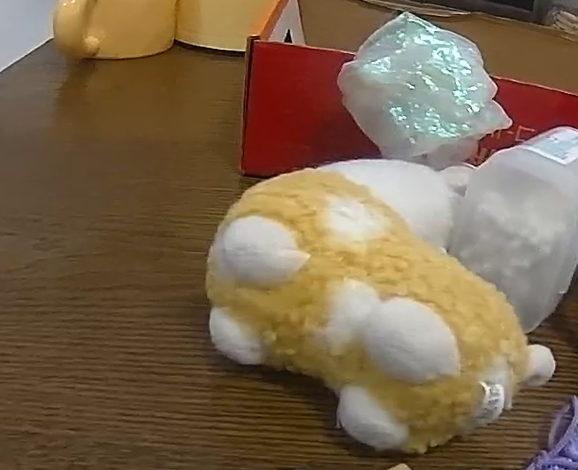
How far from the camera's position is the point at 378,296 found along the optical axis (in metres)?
0.169

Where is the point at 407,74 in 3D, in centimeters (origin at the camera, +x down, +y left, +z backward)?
(-6.3, -4.5, -25.0)

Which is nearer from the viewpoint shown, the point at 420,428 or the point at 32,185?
the point at 420,428

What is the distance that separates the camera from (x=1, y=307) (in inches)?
8.96

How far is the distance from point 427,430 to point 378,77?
0.144 m

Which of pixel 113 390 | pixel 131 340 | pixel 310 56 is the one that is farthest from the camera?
pixel 310 56

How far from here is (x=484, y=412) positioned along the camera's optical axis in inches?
6.37

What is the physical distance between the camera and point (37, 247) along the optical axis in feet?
0.865

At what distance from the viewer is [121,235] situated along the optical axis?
27.6 centimetres

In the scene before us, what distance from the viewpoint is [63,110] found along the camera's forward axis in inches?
16.07

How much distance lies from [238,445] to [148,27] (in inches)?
16.45

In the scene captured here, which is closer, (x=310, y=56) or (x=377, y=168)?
(x=377, y=168)

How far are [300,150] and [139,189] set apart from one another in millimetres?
81

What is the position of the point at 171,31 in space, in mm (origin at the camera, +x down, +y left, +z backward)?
(-174, 103, -542)

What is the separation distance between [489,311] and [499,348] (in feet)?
0.034

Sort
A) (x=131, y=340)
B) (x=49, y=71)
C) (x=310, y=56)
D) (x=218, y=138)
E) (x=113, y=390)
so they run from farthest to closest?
(x=49, y=71), (x=218, y=138), (x=310, y=56), (x=131, y=340), (x=113, y=390)

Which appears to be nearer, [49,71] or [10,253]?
[10,253]

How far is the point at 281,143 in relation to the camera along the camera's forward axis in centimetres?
32.4

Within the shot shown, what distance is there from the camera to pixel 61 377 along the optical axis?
7.87 inches

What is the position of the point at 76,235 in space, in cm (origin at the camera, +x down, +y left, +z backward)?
(-0.2, 9.1, -27.4)

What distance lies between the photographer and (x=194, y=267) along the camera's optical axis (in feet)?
0.854

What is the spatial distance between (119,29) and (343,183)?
0.370 m

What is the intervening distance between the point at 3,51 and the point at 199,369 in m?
0.773
